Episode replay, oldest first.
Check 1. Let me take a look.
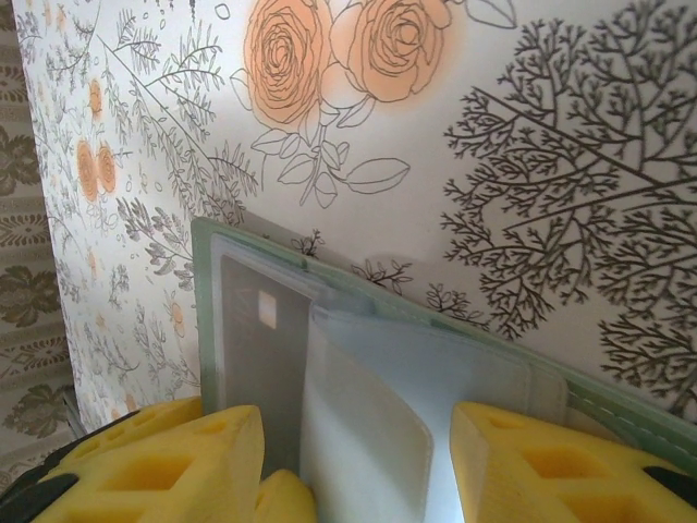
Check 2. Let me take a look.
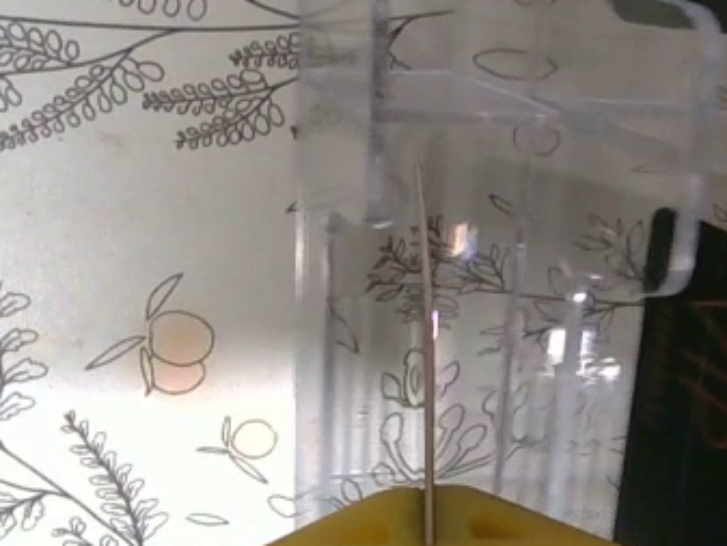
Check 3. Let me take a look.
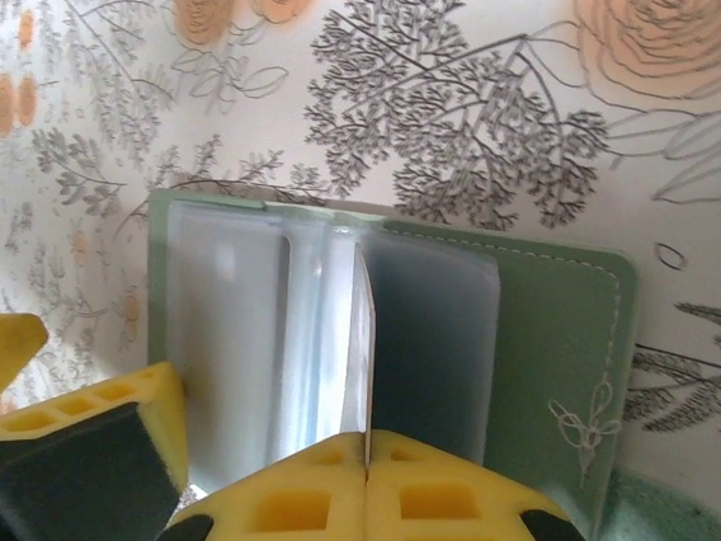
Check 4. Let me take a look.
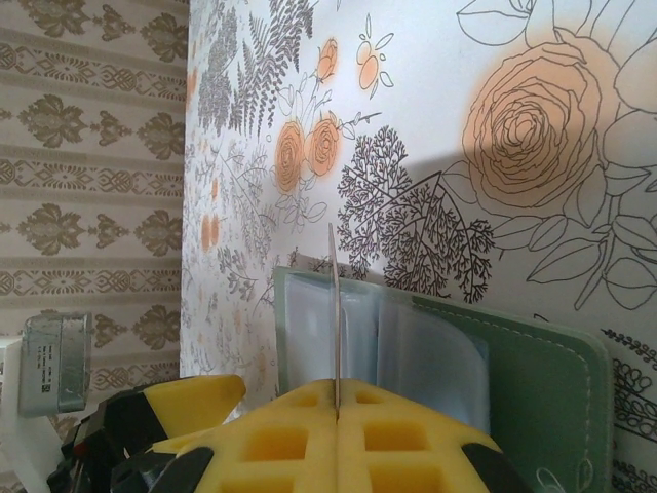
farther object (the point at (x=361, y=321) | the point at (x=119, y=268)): point at (x=119, y=268)
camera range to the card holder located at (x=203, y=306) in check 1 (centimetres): 16.6
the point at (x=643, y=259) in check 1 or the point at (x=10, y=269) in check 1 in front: point at (x=643, y=259) in check 1
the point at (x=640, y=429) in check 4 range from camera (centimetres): 7.4
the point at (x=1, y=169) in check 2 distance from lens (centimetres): 11.4
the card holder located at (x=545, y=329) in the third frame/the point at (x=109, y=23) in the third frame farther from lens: point at (x=109, y=23) in the third frame
